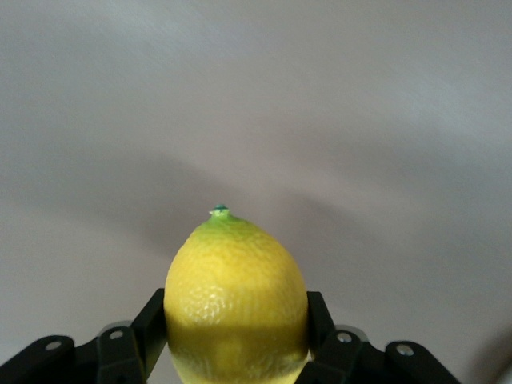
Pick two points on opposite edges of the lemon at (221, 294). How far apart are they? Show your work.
Physical span ~ 6.1 cm
Opposite edges: (165, 294), (306, 294)
Span in pixels = 306 - 165 = 141 px
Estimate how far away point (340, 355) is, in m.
0.101
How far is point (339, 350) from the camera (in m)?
0.105
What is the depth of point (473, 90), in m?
0.207
